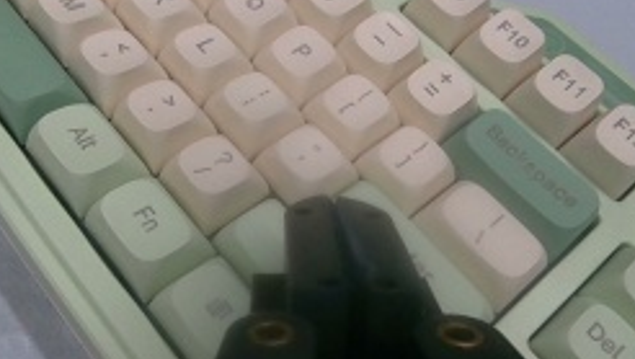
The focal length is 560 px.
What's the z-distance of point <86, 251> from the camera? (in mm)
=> 110 millimetres
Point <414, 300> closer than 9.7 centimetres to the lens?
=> Yep
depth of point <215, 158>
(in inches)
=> 4.7 inches
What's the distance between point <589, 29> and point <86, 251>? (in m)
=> 0.204 metres
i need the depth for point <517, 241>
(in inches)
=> 4.8 inches
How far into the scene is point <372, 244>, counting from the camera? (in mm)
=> 86 millimetres
